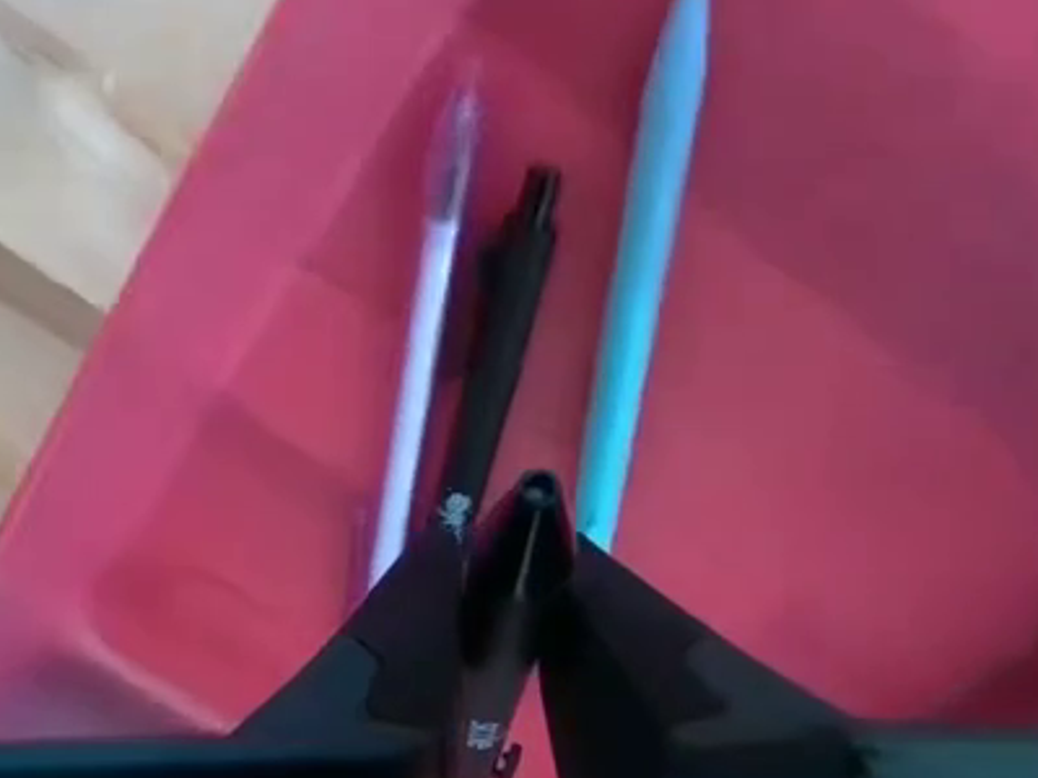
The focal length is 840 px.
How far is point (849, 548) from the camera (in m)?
0.165
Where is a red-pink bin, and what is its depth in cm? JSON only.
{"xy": [930, 341], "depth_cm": 14.6}
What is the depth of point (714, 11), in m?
0.131
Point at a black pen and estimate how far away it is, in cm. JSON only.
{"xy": [507, 341], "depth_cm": 15.7}
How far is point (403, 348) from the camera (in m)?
0.165
